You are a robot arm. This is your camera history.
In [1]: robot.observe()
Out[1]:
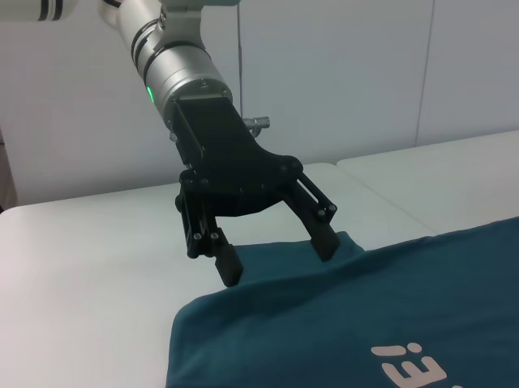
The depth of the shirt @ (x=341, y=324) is 21 inches.
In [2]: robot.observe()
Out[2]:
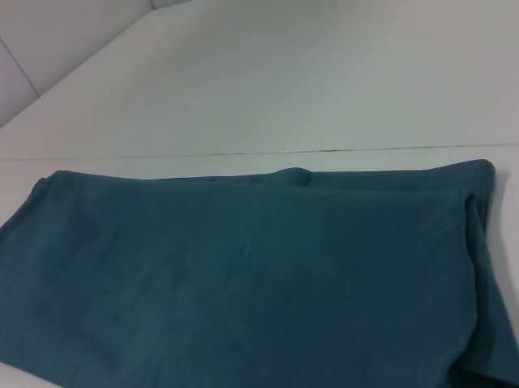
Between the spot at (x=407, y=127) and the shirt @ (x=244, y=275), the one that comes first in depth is the shirt @ (x=244, y=275).
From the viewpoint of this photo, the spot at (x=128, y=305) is 16 inches away.
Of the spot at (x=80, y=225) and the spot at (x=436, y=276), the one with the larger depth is the spot at (x=80, y=225).
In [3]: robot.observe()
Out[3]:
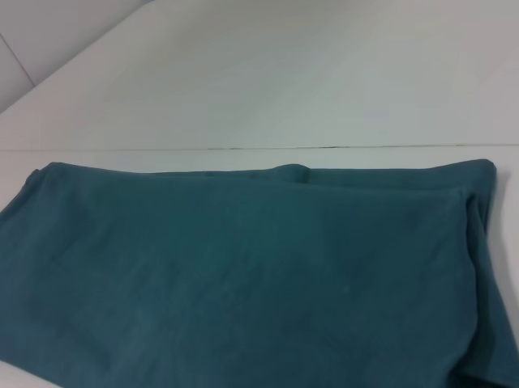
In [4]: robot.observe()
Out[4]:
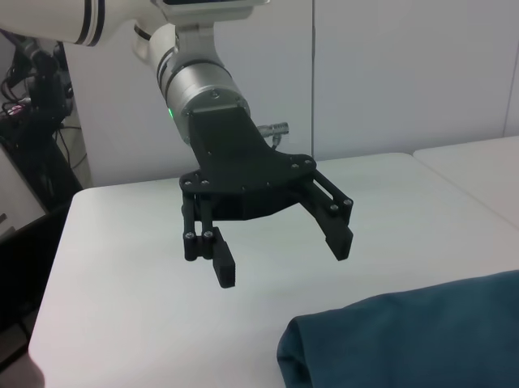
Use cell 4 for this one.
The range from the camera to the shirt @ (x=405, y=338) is 19 inches.
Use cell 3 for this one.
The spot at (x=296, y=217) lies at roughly 16 inches from the camera.
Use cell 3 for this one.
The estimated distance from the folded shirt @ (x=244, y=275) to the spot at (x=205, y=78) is 17 inches.
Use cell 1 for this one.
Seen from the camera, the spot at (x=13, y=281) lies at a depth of 24 inches.
